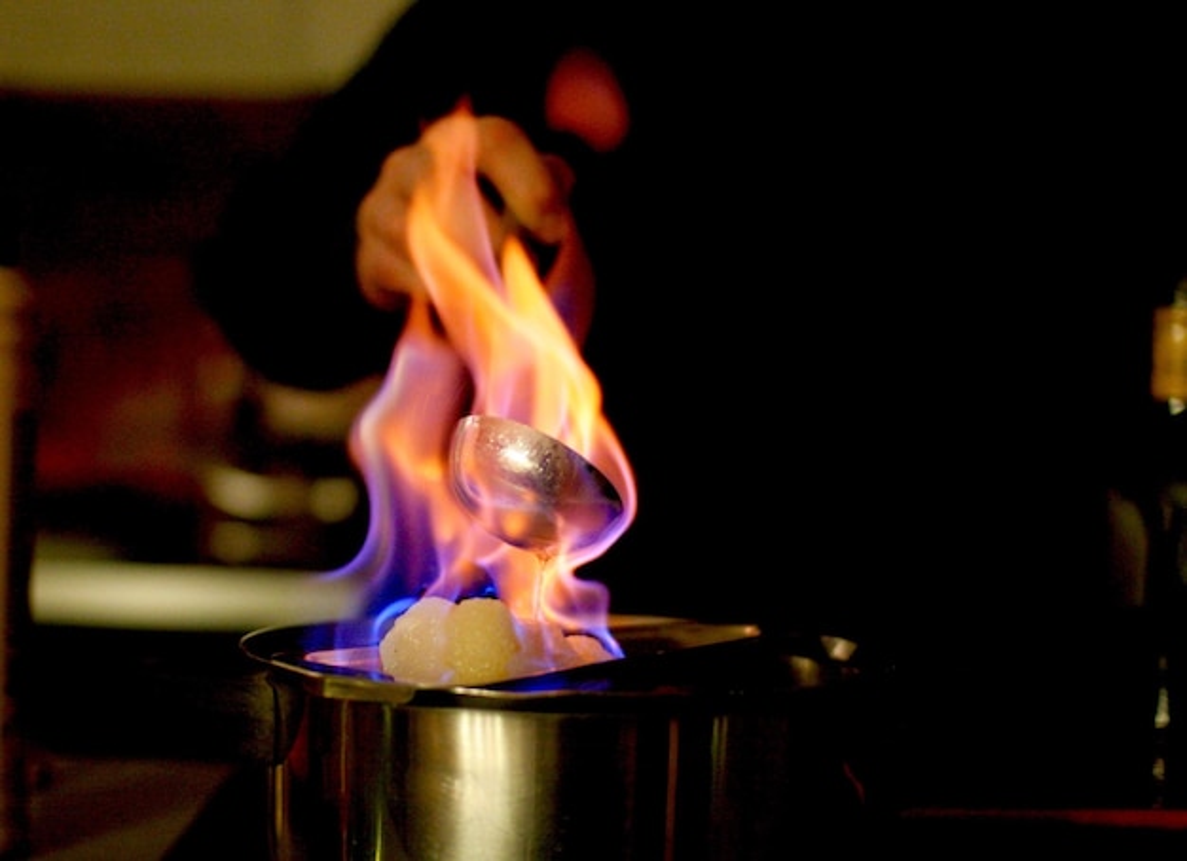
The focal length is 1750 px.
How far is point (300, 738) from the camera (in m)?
0.80
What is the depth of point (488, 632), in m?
0.82
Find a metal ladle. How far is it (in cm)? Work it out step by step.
Pixel: (529, 486)
Edges: (452, 444), (607, 528)
Span in pixels = sqrt((607 - 452)**2 + (528 - 444)**2) = 176 px
Physical span ~ 8.5 cm
Depth = focal length * physical span / span in pixels = 1750 * 8.5 / 176 = 84.5 cm
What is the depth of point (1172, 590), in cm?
122.1
